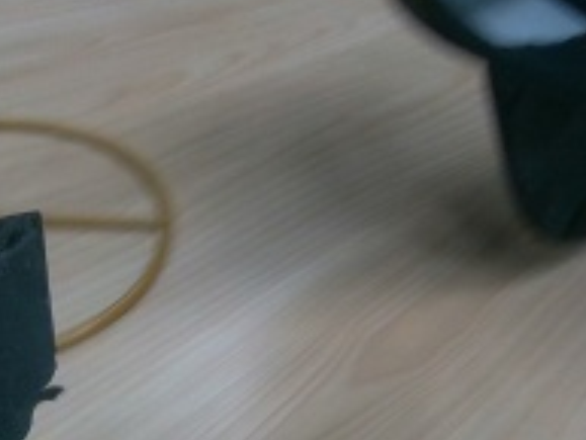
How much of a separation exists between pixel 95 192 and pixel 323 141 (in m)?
0.131

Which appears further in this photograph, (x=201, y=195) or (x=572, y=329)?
(x=201, y=195)

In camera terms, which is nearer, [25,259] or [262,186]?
[25,259]

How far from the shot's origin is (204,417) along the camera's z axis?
221 mm

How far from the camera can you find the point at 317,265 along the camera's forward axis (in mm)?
290

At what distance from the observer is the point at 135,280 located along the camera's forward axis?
0.870 ft

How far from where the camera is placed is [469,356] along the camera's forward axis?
26.1cm

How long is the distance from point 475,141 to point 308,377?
0.705 ft

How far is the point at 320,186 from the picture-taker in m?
0.336

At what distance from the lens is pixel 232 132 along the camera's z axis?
0.365 metres

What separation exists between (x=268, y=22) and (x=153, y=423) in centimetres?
34.9

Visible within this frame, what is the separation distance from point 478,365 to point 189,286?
118 millimetres

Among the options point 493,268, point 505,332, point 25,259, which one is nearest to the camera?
point 25,259

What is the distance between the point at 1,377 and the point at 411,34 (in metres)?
0.482

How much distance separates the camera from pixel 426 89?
1.450ft

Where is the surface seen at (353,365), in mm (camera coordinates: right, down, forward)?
(23, 55, 249)

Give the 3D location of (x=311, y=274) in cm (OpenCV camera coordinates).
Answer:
(0.8, 2.4, 28.4)

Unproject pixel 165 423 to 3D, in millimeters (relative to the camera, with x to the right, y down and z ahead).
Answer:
(-42, 68, 217)

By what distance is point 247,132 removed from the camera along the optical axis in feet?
1.205

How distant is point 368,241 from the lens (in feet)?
1.013

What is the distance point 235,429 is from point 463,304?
0.117m

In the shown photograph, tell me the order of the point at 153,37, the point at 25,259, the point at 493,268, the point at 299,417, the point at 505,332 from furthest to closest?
the point at 153,37
the point at 493,268
the point at 505,332
the point at 299,417
the point at 25,259

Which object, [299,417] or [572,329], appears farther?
[572,329]
